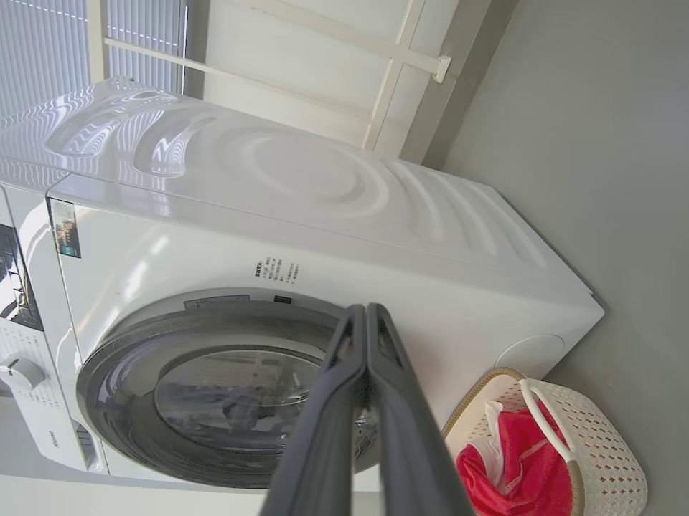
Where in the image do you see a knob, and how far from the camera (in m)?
(19, 373), 0.480 m

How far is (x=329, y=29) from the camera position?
118.8cm

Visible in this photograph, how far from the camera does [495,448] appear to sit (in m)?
0.516

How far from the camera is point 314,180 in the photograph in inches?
24.22

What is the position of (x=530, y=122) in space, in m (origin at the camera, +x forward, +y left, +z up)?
(0.875, -0.457, 0.334)

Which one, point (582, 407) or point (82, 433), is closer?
point (582, 407)

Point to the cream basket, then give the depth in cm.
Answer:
(606,459), 37.4 cm

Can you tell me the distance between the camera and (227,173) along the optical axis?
0.528 meters

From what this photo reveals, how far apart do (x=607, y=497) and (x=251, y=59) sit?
140.9 cm

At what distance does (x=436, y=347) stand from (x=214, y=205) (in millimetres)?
347

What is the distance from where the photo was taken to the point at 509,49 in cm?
105.7

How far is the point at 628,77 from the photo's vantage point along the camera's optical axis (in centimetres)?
60.9

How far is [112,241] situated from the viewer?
0.392m

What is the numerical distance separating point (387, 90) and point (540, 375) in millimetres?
1081

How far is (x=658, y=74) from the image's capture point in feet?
1.806

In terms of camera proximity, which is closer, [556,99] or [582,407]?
[582,407]

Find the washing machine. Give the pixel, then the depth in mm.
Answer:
(298, 216), 490 mm

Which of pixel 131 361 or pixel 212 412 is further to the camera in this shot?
pixel 212 412

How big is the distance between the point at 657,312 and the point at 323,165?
0.582 metres

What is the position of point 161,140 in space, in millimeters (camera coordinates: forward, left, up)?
(551, 278, 177)
